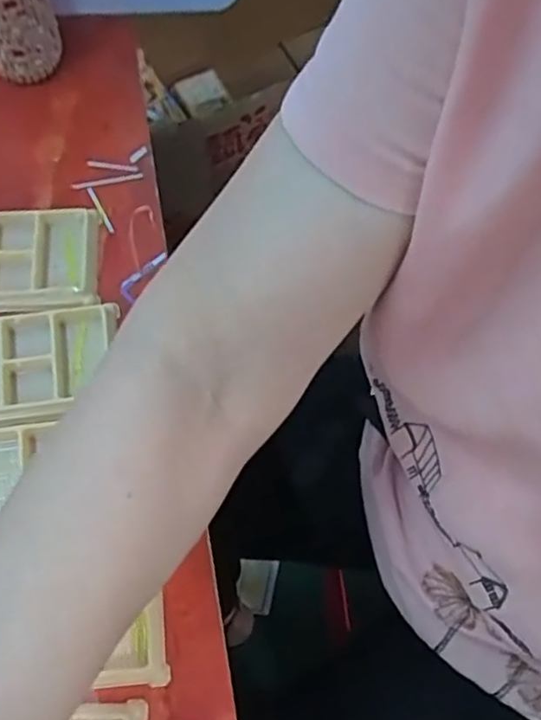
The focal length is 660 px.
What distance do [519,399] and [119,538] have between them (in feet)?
0.544

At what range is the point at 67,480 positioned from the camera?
24.1cm

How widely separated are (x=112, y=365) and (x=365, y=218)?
111 millimetres

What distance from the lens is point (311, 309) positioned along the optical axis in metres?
0.270

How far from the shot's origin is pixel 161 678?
1.109 feet

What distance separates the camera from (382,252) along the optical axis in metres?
0.254

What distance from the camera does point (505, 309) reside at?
10.19 inches

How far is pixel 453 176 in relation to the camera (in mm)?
225

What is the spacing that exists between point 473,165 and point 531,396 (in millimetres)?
91

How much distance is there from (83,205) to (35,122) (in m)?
0.088

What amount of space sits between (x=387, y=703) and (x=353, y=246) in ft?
1.569

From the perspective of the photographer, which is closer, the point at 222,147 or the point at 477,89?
the point at 477,89

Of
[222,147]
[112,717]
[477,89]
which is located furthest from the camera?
[222,147]

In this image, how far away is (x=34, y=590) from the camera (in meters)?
0.227

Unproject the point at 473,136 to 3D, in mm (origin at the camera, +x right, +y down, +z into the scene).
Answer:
(60, -63, 217)

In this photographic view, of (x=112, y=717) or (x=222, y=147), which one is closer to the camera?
(x=112, y=717)

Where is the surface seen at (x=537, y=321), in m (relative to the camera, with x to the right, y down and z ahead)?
(0.095, -0.011, 0.248)

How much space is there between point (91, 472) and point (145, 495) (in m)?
0.023

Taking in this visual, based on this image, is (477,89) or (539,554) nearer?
(477,89)

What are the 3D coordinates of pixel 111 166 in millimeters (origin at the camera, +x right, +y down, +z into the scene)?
(-119, -136, 523)

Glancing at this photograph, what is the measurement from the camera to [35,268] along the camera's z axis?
46.6 cm

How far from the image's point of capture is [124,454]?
250 millimetres

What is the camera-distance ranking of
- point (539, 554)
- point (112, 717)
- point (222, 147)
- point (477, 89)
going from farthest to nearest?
1. point (222, 147)
2. point (112, 717)
3. point (539, 554)
4. point (477, 89)
